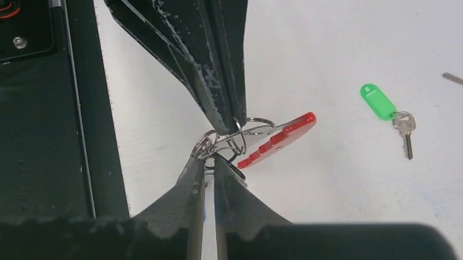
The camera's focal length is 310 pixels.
If the thin silver key near (404,122) were moved to the opposite side of the gripper, would it then be to the right of the gripper from the camera's view?
Answer: No
Could the gripper sweep through the whole right half of the photo and hit the green-tagged key near (372,94)?
Answer: Yes
Which border of the image, left or right, is nearer to the green-tagged key near (372,94)?
Answer: Right
If the image were cropped to keep only x >= width / 2, would the thin silver key near (404,122) be cut out?
Answer: No
